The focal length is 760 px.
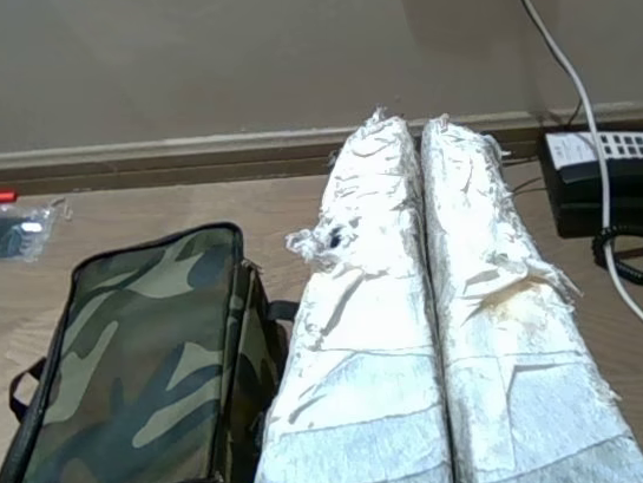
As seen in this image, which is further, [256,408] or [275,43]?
[275,43]

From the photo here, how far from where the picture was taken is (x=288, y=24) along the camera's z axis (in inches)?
37.20

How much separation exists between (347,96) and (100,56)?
32.7 centimetres

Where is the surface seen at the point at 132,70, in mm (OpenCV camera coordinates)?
(-249, -226, 1003)

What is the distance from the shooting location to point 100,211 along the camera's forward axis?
1.117m

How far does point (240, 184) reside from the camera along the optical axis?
44.01 inches

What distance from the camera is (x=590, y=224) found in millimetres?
951

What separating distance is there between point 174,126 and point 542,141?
1.683ft

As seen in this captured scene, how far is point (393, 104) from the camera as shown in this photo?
1.029m

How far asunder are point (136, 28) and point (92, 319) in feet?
1.289

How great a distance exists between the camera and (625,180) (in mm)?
921

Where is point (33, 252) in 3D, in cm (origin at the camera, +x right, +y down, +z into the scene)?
(-39.9, 1.4, 107.3)

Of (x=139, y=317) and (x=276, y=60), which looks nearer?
(x=139, y=317)

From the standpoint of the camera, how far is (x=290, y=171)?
3.629 ft

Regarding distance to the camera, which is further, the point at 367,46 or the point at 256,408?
the point at 367,46

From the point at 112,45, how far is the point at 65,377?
0.452 metres

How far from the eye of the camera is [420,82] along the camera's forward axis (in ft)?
3.291

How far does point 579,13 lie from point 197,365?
626 mm

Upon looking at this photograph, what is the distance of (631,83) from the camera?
0.993 meters

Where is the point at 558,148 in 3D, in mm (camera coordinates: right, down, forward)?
(316, -124, 1000)

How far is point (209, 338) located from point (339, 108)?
17.46 inches
